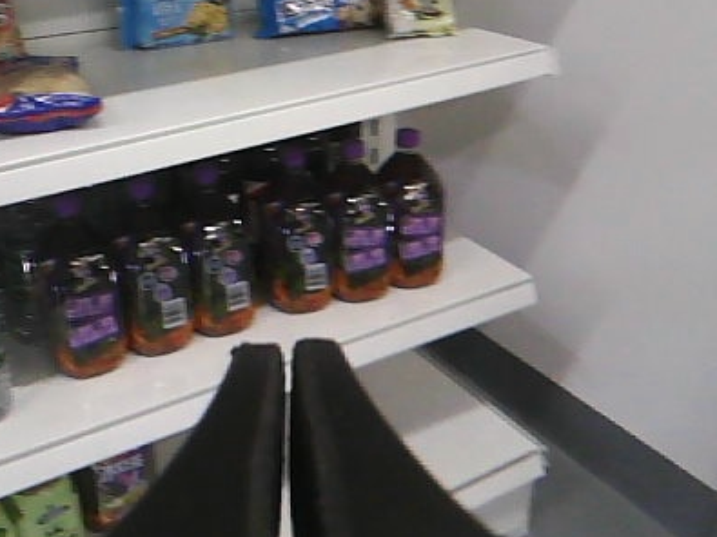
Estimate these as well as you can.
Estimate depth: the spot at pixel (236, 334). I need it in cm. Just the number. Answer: 105.8
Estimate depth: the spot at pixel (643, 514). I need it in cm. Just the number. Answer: 143.3
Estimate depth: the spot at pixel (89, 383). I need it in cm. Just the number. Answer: 96.7
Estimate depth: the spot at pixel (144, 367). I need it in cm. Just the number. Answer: 99.8
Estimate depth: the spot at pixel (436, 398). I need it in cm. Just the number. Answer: 139.2
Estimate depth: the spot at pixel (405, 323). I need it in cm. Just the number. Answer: 109.5
